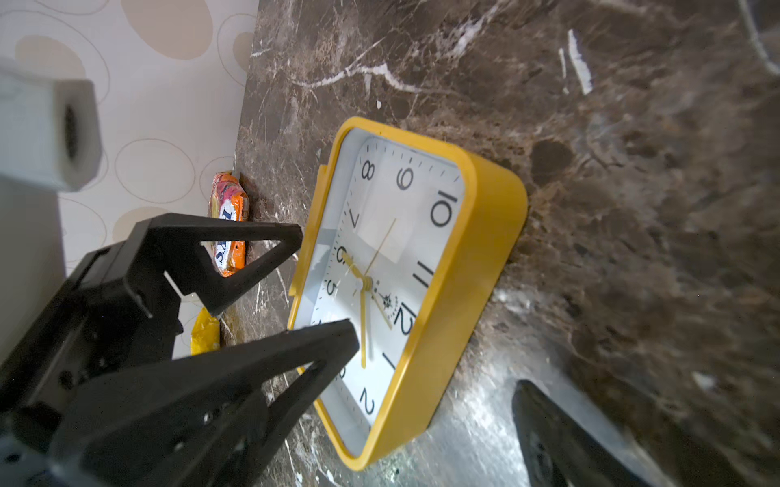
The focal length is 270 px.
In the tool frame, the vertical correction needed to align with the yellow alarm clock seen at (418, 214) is 4.3 centimeters up.
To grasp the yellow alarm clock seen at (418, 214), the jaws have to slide right.
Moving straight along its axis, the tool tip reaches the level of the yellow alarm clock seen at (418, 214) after 5.2 centimeters.
